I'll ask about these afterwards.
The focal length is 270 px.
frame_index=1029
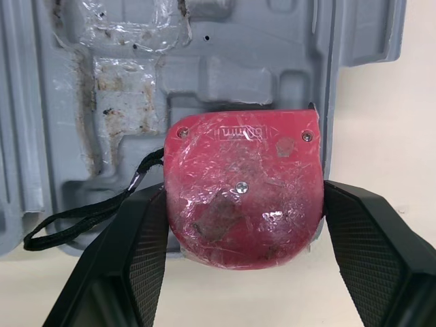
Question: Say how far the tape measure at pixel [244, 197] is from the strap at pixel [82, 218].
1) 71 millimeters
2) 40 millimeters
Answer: 1

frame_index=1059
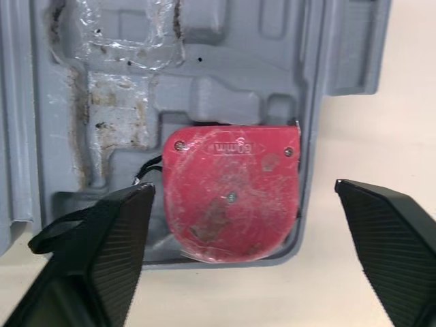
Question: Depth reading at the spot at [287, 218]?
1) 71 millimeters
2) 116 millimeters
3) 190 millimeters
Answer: 2

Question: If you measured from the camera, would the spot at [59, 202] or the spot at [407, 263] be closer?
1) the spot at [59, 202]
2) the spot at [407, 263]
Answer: 2

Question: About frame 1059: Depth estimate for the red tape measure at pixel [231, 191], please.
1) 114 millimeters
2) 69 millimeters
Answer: 1

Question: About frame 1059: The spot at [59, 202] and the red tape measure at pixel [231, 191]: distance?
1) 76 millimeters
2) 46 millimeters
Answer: 1

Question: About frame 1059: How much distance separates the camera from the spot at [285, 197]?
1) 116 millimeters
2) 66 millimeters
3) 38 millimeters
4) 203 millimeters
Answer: 1

